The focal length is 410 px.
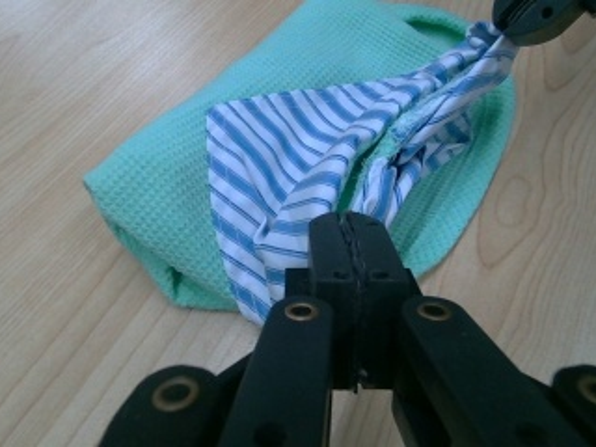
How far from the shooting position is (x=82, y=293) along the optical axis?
15.9 centimetres

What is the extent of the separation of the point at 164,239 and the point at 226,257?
0.082 ft

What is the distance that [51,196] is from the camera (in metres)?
0.181

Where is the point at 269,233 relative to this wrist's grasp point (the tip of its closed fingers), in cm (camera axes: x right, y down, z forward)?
(-1.9, -0.4, 1.7)

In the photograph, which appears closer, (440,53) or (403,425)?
(403,425)

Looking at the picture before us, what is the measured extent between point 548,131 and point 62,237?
215mm

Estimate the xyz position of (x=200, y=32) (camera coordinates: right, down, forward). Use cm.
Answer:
(-5.4, -10.5, 22.3)

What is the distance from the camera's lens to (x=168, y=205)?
0.141 meters

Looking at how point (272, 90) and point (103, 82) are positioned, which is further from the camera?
point (103, 82)

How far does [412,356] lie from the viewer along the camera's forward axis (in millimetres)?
67

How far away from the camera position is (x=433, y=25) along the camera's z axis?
0.200 m

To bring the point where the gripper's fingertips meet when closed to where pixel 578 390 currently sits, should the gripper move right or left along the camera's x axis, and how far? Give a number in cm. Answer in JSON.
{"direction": "right", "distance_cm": 2.9}

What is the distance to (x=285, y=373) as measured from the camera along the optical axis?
5.8 cm

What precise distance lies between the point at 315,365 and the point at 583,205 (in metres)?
0.152

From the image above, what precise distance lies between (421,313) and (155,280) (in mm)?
113

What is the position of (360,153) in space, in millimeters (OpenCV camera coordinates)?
(20, -23, 131)

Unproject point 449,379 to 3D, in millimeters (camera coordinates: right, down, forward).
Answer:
(21, 22, 56)

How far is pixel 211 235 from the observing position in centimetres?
14.2

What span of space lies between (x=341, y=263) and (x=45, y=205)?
0.509 ft

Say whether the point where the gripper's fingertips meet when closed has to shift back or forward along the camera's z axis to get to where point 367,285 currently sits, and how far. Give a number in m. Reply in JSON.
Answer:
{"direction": "back", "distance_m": 0.036}

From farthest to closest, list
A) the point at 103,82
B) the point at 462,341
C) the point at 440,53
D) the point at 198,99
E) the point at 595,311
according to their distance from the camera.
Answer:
1. the point at 103,82
2. the point at 440,53
3. the point at 198,99
4. the point at 595,311
5. the point at 462,341

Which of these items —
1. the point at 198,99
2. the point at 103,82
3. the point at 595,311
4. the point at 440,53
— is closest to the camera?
the point at 595,311

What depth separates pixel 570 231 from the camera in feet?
0.507

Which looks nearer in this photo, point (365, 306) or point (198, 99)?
point (365, 306)

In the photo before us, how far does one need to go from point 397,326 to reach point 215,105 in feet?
0.393

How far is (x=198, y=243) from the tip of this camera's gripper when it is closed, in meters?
0.053

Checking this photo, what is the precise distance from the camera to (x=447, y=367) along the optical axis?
0.058m
